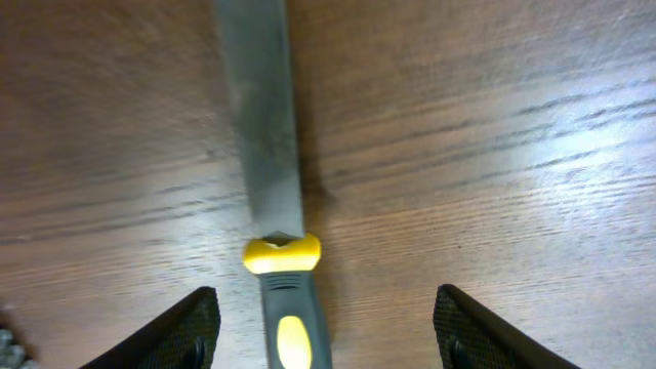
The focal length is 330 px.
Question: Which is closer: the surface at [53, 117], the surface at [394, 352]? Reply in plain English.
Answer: It looks like the surface at [53, 117] is nearer.

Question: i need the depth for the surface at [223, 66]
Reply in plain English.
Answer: That's 0.090 meters.

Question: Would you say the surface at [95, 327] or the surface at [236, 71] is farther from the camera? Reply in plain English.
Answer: The surface at [95, 327] is the more distant one.

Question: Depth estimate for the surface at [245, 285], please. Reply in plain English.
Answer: It's 0.139 meters away.

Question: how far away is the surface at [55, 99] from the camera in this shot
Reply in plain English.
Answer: Looks like 0.095 meters.

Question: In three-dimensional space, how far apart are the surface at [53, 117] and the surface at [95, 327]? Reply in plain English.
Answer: Approximately 0.110 meters.

